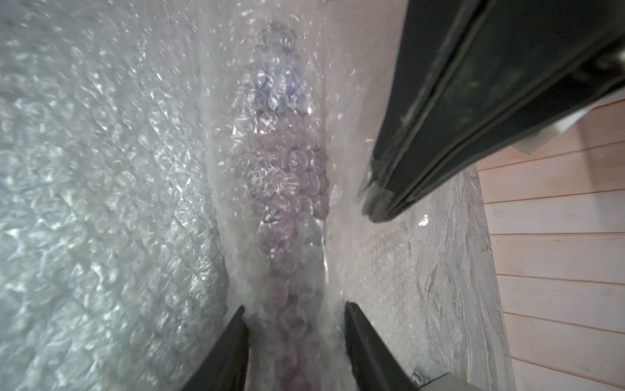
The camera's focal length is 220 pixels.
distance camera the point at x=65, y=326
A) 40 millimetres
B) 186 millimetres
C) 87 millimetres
C)
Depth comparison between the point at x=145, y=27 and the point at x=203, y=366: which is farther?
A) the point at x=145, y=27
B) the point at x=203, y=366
A)
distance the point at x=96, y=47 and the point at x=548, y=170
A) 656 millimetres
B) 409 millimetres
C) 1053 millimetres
A)
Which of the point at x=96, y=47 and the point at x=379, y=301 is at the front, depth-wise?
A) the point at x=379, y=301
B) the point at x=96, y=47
B)
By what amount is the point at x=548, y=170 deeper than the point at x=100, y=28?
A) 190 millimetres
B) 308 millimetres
B)
